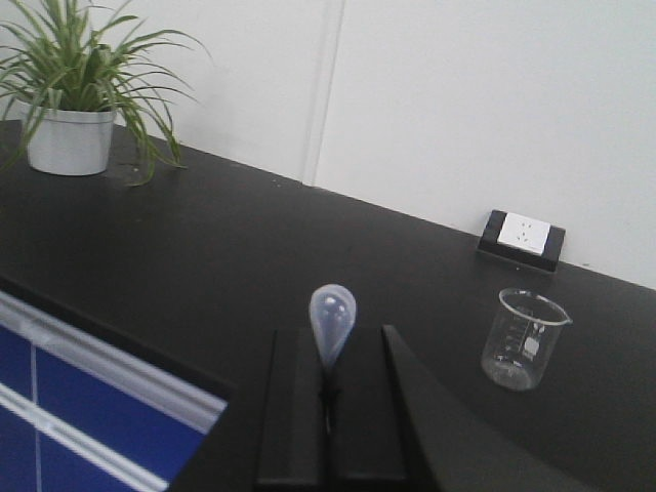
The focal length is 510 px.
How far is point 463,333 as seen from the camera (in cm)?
69.9

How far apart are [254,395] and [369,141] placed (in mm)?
1108

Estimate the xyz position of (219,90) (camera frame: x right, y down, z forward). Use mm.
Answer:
(-281, -362, 1301)

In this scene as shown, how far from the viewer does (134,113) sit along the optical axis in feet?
3.38

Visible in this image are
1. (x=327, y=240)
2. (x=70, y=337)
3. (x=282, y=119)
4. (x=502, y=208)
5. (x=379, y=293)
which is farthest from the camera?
(x=282, y=119)

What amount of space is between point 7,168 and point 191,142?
0.49 metres

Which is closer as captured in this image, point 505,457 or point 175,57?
point 505,457

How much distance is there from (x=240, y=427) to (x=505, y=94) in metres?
1.06

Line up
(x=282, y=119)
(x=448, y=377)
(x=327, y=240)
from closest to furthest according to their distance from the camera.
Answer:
(x=448, y=377) < (x=327, y=240) < (x=282, y=119)

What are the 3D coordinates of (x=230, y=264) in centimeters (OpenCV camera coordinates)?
(-15.1, 5.2, 76.9)

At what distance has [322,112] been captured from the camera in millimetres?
1195

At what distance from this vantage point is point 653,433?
0.56 meters

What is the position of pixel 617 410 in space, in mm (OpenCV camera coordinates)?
(333, 207, 589)

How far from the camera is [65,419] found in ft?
2.31

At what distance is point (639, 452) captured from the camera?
524mm

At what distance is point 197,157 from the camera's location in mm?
1315

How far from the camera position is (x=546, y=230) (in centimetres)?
103.5

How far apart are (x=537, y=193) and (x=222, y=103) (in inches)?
31.18

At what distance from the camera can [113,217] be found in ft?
2.80

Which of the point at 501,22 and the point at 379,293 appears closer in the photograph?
the point at 379,293

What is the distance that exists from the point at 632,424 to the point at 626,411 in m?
0.03

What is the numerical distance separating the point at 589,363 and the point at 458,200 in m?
0.51
